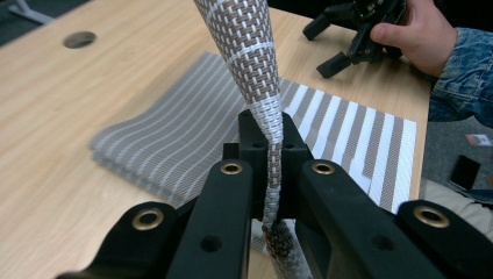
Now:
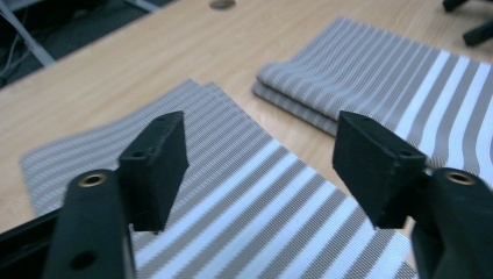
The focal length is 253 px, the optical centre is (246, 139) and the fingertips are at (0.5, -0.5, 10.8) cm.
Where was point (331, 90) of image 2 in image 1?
[174, 156]
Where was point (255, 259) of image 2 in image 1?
out of view
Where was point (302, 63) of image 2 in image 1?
[155, 118]
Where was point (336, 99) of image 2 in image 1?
[173, 171]
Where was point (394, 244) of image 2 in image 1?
out of view
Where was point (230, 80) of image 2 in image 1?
[72, 146]
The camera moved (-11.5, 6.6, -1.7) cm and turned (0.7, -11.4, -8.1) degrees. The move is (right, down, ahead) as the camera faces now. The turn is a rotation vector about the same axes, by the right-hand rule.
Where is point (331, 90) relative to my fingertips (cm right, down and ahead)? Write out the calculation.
Same point in image 1: (174, 156)
Lens distortion: small
With the camera's turn undone = (174, 156) rotated by (-0.7, 11.4, 8.1) degrees = (224, 152)
Parallax in x = 224 − 331 = -107 px
Pixels from centre = 224 − 246 = -22 px
Depth = (focal length × move right − pixels from centre × move ahead) ÷ parallax = (253 × (-11.5) − (-22) × (-1.7)) ÷ (-107) = (-2909.5 − 37.4) ÷ (-107) = -2946.9 ÷ (-107) = 27.5 cm
Right of the camera = (x − centre x) × depth ÷ focal length = (331 − 246) × 27.5 ÷ 253 = 9.2 cm
Down from the camera = (y − centre y) × depth ÷ focal length = (90 − 139) × 27.5 ÷ 253 = -5.3 cm
From the fingertips = (right, down, depth) − fingertips = (9.2, -5.3, 27.5) − (0.5, -0.5, 10.8) = (8.7, -4.8, 16.7) cm
Would closing now pinch that exact spot? no
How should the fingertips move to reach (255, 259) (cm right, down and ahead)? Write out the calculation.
Same point in image 1: out of view, so can't triangulate
Depth by eye ≈ 20.2 cm
Right of the camera = (x − centre x) × depth ÷ focal length = (255 − 246) × 20.2 ÷ 253 = 0.7 cm
Down from the camera = (y − centre y) × depth ÷ focal length = (259 − 139) × 20.2 ÷ 253 = 9.6 cm
From the fingertips = (right, down, depth) − fingertips = (0.7, 9.6, 20.2) − (0.5, -0.5, 10.8) = (0.2, 10.1, 9.4) cm
Would closing now pinch that exact spot? no
